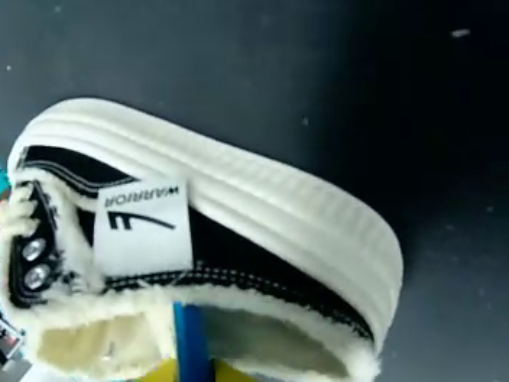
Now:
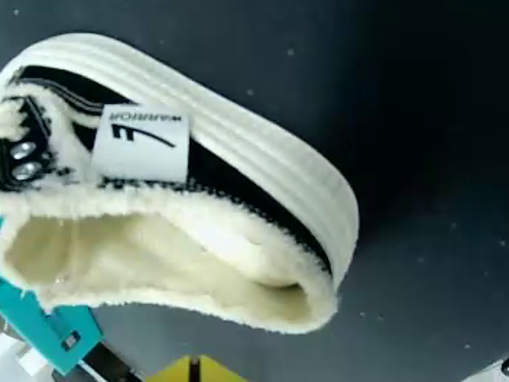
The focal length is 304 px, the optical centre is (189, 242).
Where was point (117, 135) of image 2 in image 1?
[114, 225]
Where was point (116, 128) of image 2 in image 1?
[112, 216]
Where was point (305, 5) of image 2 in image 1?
[306, 40]
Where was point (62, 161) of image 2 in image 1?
[68, 263]
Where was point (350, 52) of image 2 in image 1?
[365, 96]
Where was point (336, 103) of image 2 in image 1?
[353, 154]
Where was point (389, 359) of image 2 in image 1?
[422, 380]
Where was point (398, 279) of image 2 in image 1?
[427, 317]
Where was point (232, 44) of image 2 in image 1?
[228, 92]
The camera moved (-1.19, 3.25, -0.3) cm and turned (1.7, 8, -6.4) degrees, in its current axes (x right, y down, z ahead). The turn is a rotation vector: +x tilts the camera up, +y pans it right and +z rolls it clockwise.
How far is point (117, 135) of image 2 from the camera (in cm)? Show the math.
Same point in image 1: (114, 225)
Lens distortion: too large to triangulate
Estimated depth ~ 10.4 cm
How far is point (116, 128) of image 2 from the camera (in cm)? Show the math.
Same point in image 1: (112, 216)
Lens distortion: too large to triangulate
Estimated depth ~ 10.5 cm
